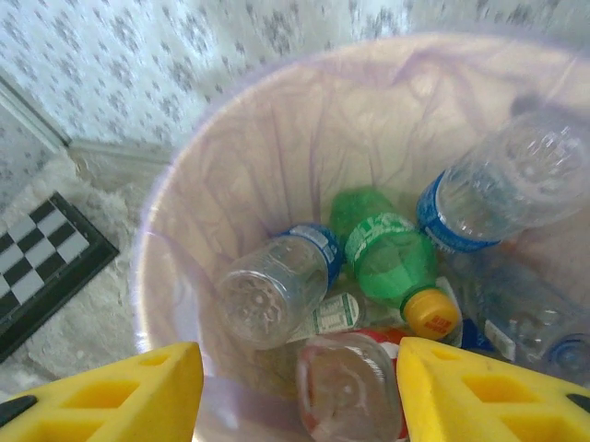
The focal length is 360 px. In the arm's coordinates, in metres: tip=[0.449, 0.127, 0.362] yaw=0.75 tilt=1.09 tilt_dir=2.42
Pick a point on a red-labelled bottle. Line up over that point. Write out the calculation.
Red-labelled bottle: at (349, 387)
Going straight down, the gripper lands at: (341, 416)
Gap right in the image ≈ 0.005 m
Gap up in the image ≈ 0.013 m
Image right, in the arm's axes = (cos(yaw), sin(yaw)) = (cos(0.75), sin(0.75)) = (0.732, 0.682)
Image up, in the arm's axes = (-sin(yaw), cos(yaw)) = (-0.682, 0.732)
Move = gap right × image right + gap up × image up = 0.005 × (0.732, 0.682) + 0.013 × (-0.682, 0.732) = (-0.005, 0.013) m
Goal = tip + move = (0.449, 0.127) + (-0.005, 0.013) = (0.444, 0.140) m
Length of the move = √((-0.005)² + 0.013²) = 0.014 m
Lined up before moving (within 0.02 m)? 0.014 < 0.02, so yes
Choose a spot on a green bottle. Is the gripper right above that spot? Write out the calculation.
Green bottle: at (388, 258)
Going straight down, the gripper lands at: (341, 416)
Gap right in the image ≈ 0.039 m
Gap up in the image ≈ 0.104 m
Image right, in the arm's axes = (cos(yaw), sin(yaw)) = (cos(0.75), sin(0.75)) = (0.732, 0.682)
Image up, in the arm's axes = (-sin(yaw), cos(yaw)) = (-0.682, 0.732)
Move = gap right × image right + gap up × image up = 0.039 × (0.732, 0.682) + 0.104 × (-0.682, 0.732) = (-0.042, 0.103) m
Goal = tip + move = (0.449, 0.127) + (-0.042, 0.103) = (0.407, 0.230) m
Length of the move = √((-0.042)² + 0.103²) = 0.111 m
Lined up (within 0.02 m)? 0.111 ≥ 0.02, so no
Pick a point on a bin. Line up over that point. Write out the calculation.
Bin: at (174, 184)
Going straight down, the gripper lands at: (341, 416)
Gap right in the image ≈ -0.078 m
Gap up in the image ≈ 0.113 m
Image right, in the arm's axes = (cos(yaw), sin(yaw)) = (cos(0.75), sin(0.75)) = (0.732, 0.682)
Image up, in the arm's axes = (-sin(yaw), cos(yaw)) = (-0.682, 0.732)
Move = gap right × image right + gap up × image up = -0.078 × (0.732, 0.682) + 0.113 × (-0.682, 0.732) = (-0.134, 0.030) m
Goal = tip + move = (0.449, 0.127) + (-0.134, 0.030) = (0.315, 0.157) m
Length of the move = √((-0.134)² + 0.030²) = 0.137 m
Lined up before moving (within 0.02 m)? 0.137 ≥ 0.02, so no
